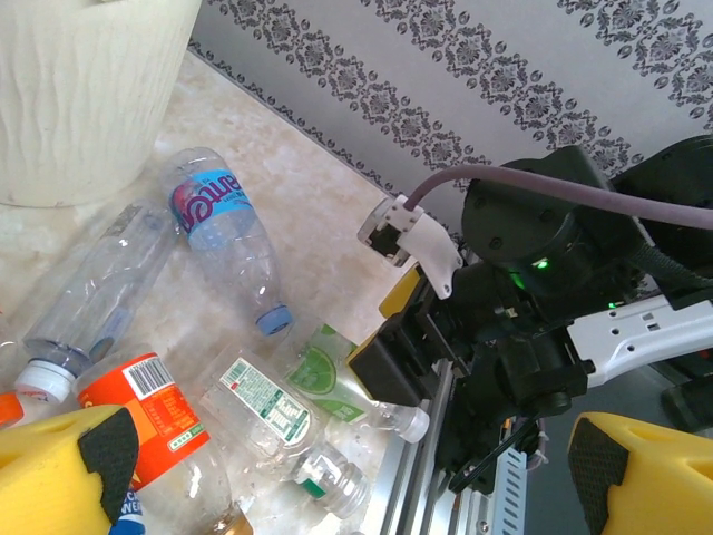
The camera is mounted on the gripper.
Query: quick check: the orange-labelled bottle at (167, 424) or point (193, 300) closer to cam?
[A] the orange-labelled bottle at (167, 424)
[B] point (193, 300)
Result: A
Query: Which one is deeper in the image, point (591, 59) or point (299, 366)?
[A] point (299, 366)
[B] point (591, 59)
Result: B
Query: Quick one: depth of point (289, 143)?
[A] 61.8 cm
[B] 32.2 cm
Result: A
